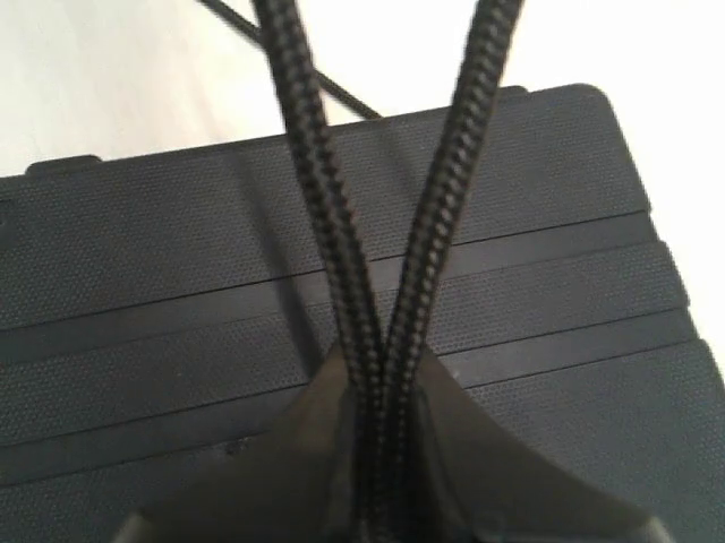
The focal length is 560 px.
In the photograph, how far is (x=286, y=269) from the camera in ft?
0.56

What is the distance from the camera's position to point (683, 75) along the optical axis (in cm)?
31.3

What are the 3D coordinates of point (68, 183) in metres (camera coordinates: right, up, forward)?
(-0.090, 0.020, 0.173)

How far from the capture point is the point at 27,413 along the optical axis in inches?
6.05

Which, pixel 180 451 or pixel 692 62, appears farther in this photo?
pixel 692 62

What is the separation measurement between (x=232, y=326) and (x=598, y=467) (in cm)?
11.1

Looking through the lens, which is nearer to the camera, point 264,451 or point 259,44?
point 264,451

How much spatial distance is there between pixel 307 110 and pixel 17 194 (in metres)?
0.13

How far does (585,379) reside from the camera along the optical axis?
164mm

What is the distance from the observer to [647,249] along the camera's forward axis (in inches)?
6.95

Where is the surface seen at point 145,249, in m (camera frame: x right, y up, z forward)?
(-0.065, 0.000, 0.168)

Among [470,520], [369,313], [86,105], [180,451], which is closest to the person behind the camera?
[470,520]

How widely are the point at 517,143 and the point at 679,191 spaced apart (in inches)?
6.02

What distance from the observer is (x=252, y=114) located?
0.937ft

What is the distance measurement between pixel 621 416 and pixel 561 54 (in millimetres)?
218

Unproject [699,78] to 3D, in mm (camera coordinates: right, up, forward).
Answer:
(188, 95, 313)

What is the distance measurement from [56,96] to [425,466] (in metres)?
0.28

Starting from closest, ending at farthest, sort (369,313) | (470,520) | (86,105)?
(470,520)
(369,313)
(86,105)

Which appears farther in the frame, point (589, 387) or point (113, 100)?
point (113, 100)

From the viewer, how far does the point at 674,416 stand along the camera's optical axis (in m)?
0.16

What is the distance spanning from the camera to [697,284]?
0.27 metres

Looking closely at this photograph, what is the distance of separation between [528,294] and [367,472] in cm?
8.9

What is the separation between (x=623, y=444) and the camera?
15.9 centimetres
